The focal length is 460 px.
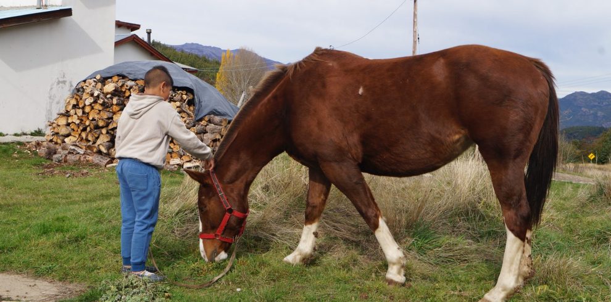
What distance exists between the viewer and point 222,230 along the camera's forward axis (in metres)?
4.39

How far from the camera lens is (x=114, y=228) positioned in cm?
546

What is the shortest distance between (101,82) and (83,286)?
9.40 metres

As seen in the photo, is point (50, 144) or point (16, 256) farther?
point (50, 144)

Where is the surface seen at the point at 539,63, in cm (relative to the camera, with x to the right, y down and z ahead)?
(196, -73, 390)

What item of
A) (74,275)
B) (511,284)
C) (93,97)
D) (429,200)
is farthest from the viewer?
(93,97)

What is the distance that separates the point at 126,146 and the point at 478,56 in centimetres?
301

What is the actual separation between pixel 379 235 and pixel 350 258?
0.73 metres

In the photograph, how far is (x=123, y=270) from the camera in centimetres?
417

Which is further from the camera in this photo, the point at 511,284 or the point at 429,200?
the point at 429,200

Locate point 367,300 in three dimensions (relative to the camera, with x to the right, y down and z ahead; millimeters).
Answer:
(495, 1194, 3709)

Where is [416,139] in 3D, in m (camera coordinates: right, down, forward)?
(0.93, -0.09, 3.86)

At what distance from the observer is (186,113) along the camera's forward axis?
38.4 feet

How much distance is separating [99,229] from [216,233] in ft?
5.97

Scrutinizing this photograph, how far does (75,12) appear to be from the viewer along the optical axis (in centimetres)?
1670

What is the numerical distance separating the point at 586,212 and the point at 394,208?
3630 mm

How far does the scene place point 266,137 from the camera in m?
4.43

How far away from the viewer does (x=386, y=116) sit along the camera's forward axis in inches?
155

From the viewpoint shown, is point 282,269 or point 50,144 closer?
point 282,269

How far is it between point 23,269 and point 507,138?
4.46 m

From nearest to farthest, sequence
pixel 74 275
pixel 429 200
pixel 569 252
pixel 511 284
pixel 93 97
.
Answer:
pixel 511 284 < pixel 74 275 < pixel 569 252 < pixel 429 200 < pixel 93 97

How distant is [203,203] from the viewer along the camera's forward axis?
4449 mm

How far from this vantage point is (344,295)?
12.5 feet
